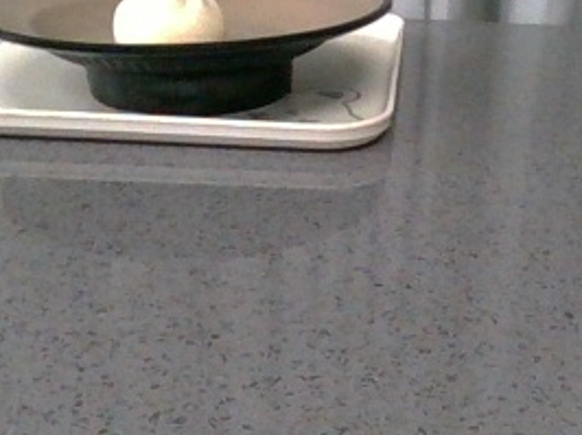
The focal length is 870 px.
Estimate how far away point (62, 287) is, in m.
0.30
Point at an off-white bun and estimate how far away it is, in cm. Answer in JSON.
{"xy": [165, 12], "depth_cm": 43.4}
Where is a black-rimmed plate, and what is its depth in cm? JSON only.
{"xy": [281, 12], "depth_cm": 52.9}
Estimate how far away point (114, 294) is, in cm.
29.9
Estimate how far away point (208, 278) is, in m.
0.31
